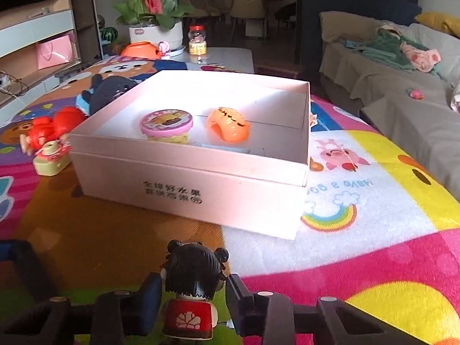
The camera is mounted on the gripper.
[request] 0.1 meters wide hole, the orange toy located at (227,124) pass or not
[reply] Yes
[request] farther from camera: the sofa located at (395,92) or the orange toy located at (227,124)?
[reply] The sofa
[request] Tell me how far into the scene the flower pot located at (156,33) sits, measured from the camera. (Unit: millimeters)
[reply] 1092 millimeters
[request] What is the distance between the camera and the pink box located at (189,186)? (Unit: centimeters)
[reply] 21.3 centimeters
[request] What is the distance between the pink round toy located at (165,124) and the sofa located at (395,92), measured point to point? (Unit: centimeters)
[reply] 94.4 centimeters
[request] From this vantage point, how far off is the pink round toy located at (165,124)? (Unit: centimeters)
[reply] 27.7 centimeters
